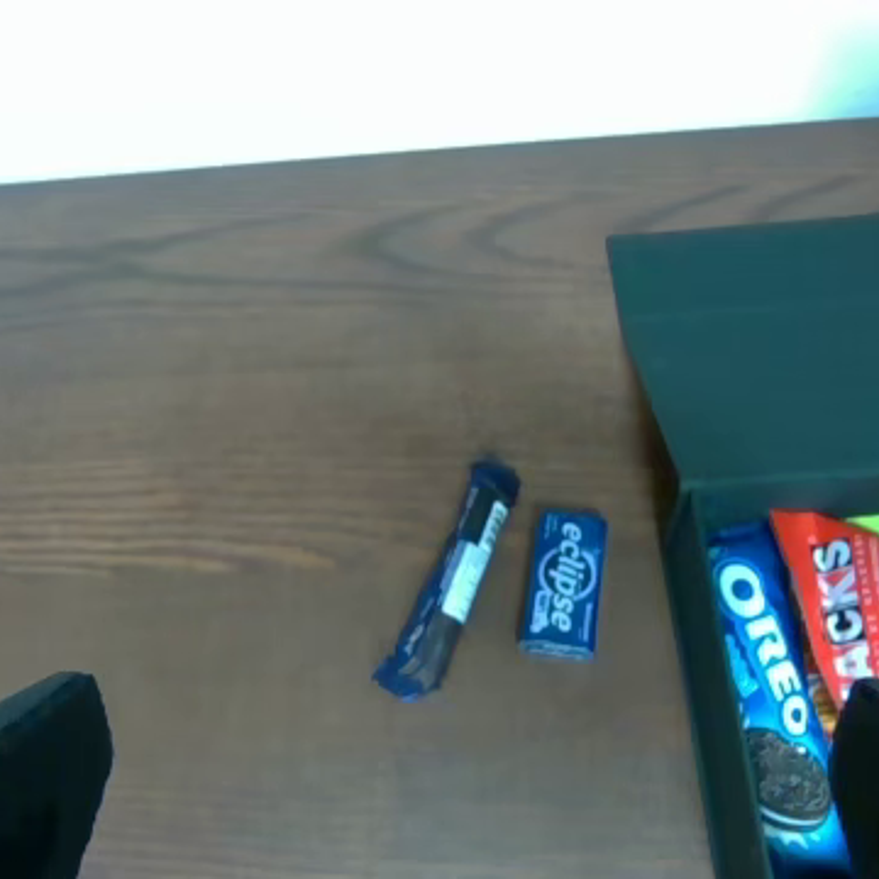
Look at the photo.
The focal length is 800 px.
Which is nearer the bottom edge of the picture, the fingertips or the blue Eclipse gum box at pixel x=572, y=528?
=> the fingertips
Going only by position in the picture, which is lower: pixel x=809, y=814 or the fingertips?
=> pixel x=809, y=814
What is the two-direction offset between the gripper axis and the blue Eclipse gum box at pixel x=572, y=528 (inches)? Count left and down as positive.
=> -2.4, 6.6
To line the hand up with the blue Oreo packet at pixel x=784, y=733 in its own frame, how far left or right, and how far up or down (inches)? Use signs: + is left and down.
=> -5.9, 8.3
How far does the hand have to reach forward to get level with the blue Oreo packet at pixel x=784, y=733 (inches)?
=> 7.8
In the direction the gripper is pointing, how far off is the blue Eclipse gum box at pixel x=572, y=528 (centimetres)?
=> 30.8
